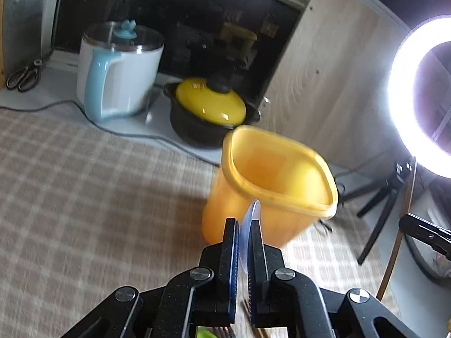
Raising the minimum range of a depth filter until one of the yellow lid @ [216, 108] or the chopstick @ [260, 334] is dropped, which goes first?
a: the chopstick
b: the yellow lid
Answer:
a
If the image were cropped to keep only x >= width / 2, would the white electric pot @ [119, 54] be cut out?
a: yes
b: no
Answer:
a
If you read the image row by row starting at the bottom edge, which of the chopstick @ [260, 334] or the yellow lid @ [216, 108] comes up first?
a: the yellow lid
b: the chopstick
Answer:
b
